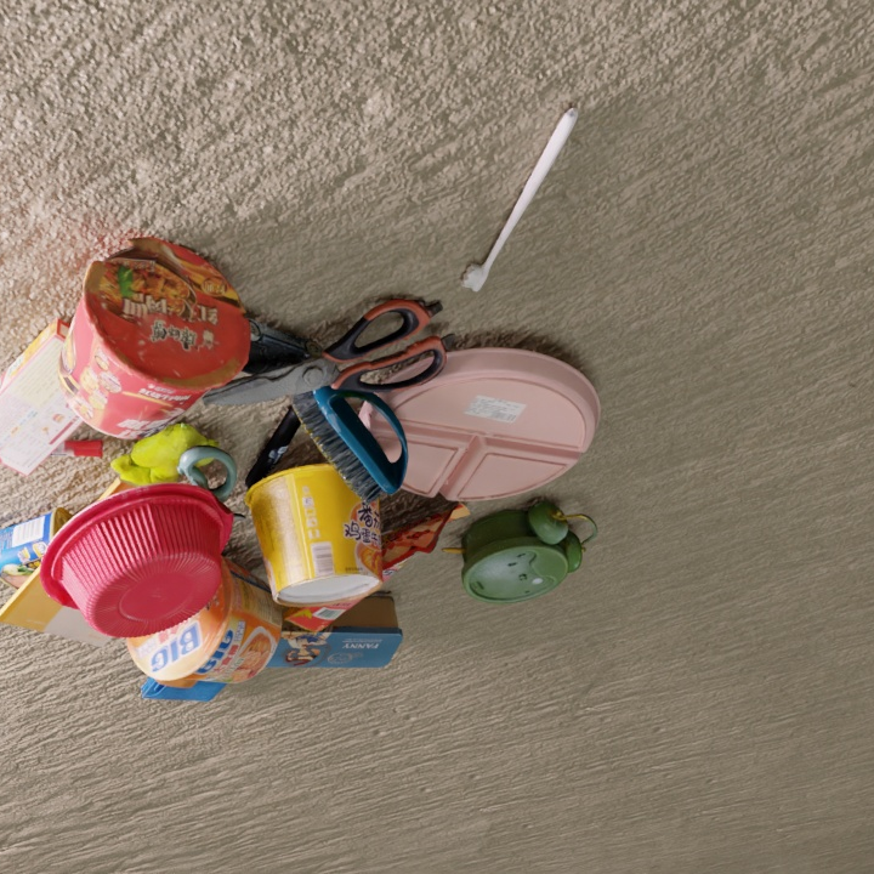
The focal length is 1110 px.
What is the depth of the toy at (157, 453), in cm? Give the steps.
Edges: (126, 482), (195, 427)
Physical span across the line of sight ≈ 8.4 cm
Span in the image = √((195 - 126)² + (482 - 427)²) = 88 px
Depth = focal length × physical span / span in the image = 1110 × 8.4 / 88 = 106.0 cm
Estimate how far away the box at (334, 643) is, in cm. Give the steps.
Edges: (268, 665), (398, 624)
Physical span across the line of sight ≈ 16.1 cm
Span in the image = √((398 - 268)² + (665 - 624)²) = 136 px
Depth = focal length × physical span / span in the image = 1110 × 16.1 / 136 = 131.4 cm
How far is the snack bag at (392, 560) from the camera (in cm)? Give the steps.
Edges: (295, 627), (464, 504)
Physical span across the line of sight ≈ 22.3 cm
Span in the image = √((464 - 295)² + (627 - 504)²) = 209 px
Depth = focal length × physical span / span in the image = 1110 × 22.3 / 209 = 118.4 cm
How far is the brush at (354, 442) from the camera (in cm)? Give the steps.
Edges: (322, 386), (396, 492)
Physical span across the line of sight ≈ 11.7 cm
Span in the image = √((396 - 322)² + (492 - 386)²) = 129 px
Depth = focal length × physical span / span in the image = 1110 × 11.7 / 129 = 100.7 cm
